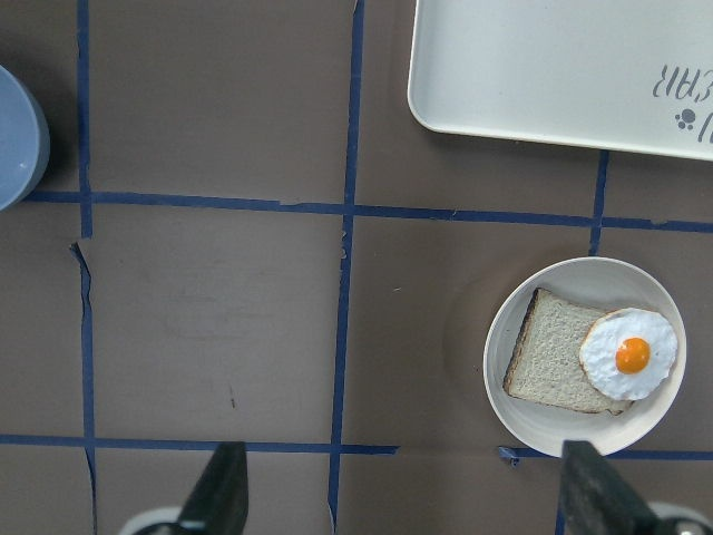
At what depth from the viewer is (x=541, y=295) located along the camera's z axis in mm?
487

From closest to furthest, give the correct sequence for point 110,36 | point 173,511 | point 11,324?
point 110,36 < point 11,324 < point 173,511

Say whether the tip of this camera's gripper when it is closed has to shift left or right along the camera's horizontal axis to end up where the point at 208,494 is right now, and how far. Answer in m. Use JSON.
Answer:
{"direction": "left", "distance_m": 0.047}

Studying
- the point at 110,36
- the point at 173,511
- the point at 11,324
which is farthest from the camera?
the point at 173,511

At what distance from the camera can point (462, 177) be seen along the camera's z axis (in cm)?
48.5

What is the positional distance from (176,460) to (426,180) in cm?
36.6

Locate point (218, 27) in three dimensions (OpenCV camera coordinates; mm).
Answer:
(-124, -213, 454)

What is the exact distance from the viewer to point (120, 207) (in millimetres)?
471

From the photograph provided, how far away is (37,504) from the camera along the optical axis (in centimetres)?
50.7

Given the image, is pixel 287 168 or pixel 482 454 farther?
pixel 482 454

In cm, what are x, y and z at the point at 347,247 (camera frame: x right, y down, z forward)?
(-1.2, -2.1, 48.9)

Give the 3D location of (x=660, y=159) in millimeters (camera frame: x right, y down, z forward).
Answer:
(288, -105, 494)

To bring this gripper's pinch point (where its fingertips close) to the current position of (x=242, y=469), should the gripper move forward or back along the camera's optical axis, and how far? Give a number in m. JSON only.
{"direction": "back", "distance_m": 0.021}

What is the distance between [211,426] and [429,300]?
24.6 centimetres

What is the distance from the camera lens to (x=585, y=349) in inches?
19.26

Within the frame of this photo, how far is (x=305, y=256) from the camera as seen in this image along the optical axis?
48.8cm

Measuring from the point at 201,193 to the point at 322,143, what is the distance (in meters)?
0.12

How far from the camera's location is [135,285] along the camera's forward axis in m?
0.48

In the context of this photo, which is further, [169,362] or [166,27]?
[169,362]

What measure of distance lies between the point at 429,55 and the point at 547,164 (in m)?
0.15

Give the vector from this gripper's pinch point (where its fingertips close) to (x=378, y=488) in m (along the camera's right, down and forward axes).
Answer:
(0.007, 0.165, 0.365)

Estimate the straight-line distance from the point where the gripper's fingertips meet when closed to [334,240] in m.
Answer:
0.34

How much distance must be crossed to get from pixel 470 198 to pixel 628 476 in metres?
0.34

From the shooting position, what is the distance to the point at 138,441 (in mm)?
504

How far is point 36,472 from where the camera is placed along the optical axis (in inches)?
19.78

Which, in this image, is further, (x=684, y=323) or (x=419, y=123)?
(x=684, y=323)

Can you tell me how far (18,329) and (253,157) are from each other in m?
0.27
